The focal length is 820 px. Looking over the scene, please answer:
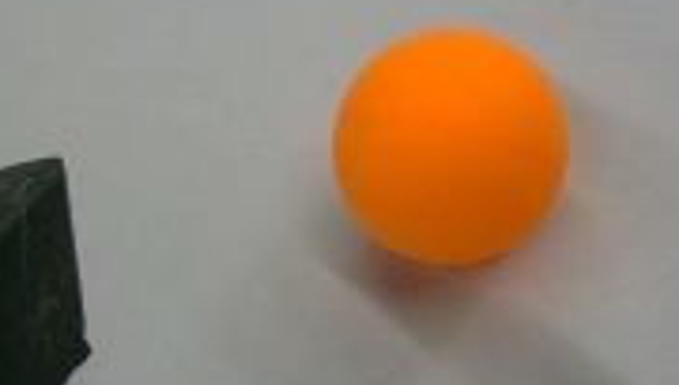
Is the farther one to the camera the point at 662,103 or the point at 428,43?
the point at 662,103

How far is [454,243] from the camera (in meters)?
0.13

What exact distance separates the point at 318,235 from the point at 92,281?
4.9cm

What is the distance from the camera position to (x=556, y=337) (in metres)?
0.14

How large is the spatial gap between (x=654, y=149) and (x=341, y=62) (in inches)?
2.72

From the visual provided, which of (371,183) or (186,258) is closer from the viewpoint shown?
(371,183)

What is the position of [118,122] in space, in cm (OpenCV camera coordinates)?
(-5.1, -1.6, 19.1)

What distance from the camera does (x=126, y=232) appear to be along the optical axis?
6.81 inches

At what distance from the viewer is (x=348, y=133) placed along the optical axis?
0.447ft

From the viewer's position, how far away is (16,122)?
0.20 metres

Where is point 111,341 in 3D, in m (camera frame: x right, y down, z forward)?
(-0.045, 0.029, 0.160)

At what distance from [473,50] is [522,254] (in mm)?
39

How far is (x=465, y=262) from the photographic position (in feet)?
0.45

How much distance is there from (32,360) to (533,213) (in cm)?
7.9

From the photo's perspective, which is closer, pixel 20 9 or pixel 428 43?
pixel 428 43

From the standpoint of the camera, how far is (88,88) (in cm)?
19.9

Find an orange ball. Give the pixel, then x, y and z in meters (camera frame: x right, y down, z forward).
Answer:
(450, 145), at (0.017, -0.007, 0.128)

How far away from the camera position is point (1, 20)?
22.2cm
